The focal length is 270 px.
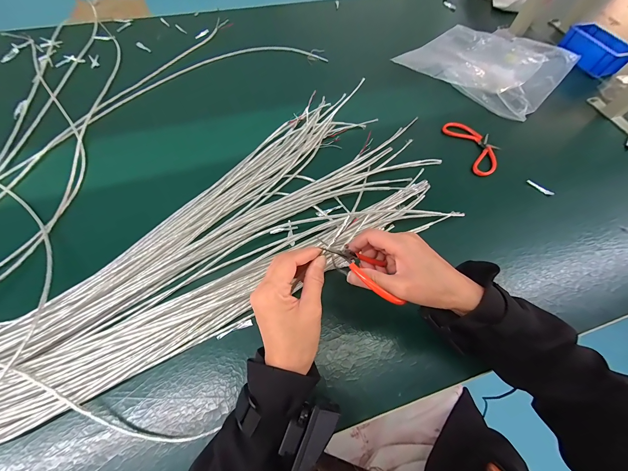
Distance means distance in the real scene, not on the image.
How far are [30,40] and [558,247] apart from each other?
1145 millimetres

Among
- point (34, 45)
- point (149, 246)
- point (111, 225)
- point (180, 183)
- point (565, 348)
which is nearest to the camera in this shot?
point (565, 348)

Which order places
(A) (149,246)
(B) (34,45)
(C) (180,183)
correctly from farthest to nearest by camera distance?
(B) (34,45)
(C) (180,183)
(A) (149,246)

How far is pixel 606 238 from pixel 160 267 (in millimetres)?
693

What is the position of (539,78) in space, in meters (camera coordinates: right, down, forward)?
(0.507, -0.353, 0.608)

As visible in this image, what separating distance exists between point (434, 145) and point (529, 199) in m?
0.192

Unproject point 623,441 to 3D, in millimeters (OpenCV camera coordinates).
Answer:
(287, 191, 251)

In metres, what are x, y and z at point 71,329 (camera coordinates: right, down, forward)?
(-0.299, 0.115, 0.333)

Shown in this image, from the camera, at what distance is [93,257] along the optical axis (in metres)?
0.397

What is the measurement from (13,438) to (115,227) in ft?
0.883

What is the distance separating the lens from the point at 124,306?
353mm

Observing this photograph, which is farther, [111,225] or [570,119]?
[570,119]

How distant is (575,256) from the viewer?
42.1 centimetres

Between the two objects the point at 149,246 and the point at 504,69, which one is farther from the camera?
the point at 504,69

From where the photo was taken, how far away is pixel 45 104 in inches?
20.83

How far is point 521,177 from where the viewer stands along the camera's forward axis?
49.7cm

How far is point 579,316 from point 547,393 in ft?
0.530

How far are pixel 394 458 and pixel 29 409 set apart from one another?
1.667 ft

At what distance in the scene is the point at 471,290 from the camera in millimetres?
272

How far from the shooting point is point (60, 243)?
0.389m

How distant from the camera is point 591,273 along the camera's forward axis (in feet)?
1.346

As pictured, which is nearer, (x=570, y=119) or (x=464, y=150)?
(x=464, y=150)

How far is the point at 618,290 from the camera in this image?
15.69 inches
